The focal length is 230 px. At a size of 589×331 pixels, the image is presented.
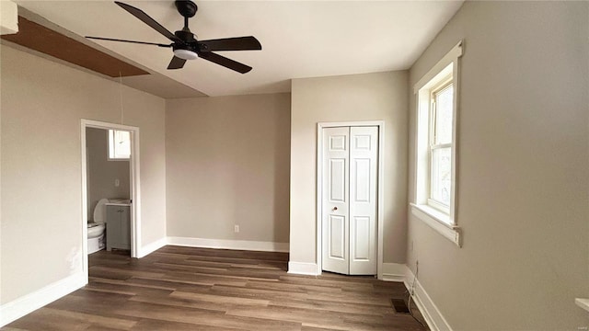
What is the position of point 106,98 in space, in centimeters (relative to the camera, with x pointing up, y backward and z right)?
(93, -323, -262)

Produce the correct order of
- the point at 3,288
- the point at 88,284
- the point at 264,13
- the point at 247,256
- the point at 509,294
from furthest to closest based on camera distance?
the point at 247,256 → the point at 88,284 → the point at 3,288 → the point at 264,13 → the point at 509,294

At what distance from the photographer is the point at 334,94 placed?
3.13m

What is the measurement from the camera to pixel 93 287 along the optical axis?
286 centimetres

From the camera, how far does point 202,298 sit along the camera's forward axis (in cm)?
263

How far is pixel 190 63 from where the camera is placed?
274 cm

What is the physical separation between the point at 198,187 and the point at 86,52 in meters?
2.44

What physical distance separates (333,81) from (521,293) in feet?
8.93

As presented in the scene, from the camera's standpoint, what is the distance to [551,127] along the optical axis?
0.96 m

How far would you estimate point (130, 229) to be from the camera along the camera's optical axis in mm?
3898

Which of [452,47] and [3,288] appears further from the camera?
[3,288]

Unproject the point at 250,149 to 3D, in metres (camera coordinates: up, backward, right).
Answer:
(0.28, -4.07, -0.77)

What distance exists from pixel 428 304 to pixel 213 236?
338cm

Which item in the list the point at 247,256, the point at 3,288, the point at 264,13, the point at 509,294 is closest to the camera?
the point at 509,294

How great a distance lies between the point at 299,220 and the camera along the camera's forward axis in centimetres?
325

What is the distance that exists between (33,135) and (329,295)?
362 cm

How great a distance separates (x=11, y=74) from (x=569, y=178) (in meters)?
4.14

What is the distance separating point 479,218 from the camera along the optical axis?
148cm

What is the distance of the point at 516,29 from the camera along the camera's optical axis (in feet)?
3.82

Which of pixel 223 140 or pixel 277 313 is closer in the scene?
pixel 277 313

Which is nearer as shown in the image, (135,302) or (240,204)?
(135,302)

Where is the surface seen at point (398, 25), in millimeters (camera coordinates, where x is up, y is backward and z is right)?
(1184, -1960, 881)

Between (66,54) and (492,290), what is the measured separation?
4.19m
